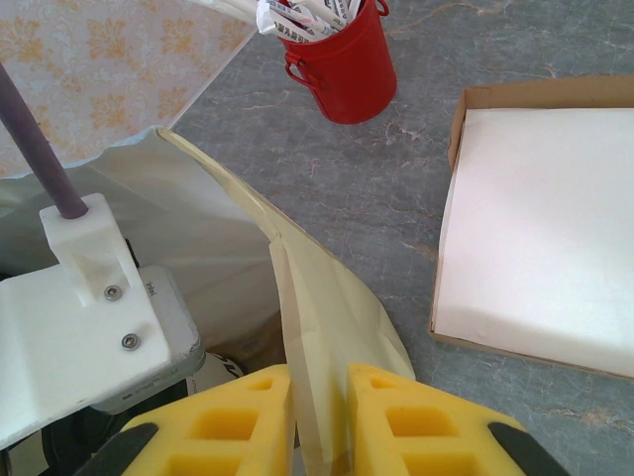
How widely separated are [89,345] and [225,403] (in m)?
0.078

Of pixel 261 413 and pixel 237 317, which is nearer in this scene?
pixel 261 413

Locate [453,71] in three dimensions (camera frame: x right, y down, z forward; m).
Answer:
(0.138, -0.170, 0.402)

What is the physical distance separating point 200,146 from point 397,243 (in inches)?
11.42

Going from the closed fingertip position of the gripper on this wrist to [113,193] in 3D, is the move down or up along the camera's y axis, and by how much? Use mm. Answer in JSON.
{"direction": "up", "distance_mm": 51}

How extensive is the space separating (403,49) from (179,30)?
0.321 m

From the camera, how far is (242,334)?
1.038 feet

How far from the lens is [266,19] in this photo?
0.247m

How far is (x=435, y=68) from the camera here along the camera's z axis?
41.1 centimetres

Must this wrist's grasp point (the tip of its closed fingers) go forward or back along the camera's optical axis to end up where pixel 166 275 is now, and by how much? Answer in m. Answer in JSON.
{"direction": "forward", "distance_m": 0.053}

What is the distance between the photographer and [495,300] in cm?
28.0

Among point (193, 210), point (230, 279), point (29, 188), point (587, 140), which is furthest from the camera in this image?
point (587, 140)

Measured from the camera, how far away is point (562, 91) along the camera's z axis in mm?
306

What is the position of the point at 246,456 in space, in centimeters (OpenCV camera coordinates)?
(-1.1, 3.2, 5.5)

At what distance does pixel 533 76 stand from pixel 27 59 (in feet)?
1.797

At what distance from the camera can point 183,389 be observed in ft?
0.703

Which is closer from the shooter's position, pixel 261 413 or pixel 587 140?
pixel 261 413

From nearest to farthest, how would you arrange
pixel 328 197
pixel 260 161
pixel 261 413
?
pixel 261 413
pixel 328 197
pixel 260 161

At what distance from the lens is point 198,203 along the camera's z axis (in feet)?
0.581

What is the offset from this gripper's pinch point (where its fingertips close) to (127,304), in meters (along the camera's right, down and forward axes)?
(-0.067, -0.011, 0.040)

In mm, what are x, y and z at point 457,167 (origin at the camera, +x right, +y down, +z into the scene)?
(116, -57, 328)

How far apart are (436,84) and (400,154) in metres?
0.088

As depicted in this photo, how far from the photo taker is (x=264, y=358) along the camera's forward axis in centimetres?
33.3

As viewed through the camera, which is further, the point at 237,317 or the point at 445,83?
the point at 445,83

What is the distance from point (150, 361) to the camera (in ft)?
0.412

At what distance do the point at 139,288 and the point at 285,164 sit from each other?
1.030ft

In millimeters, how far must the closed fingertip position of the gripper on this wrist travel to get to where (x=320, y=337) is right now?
10
